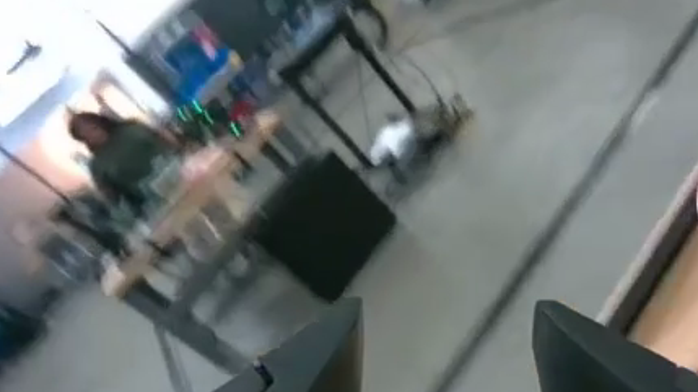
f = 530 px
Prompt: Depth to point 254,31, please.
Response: About 2.99m

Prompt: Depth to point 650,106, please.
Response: About 1.96m

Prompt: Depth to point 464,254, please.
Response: About 2.22m

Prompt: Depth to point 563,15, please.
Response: About 3.00m

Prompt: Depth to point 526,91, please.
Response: About 2.75m

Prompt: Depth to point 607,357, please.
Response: About 0.07m

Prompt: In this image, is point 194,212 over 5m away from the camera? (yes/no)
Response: No

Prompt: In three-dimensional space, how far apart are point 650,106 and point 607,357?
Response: About 2.24m

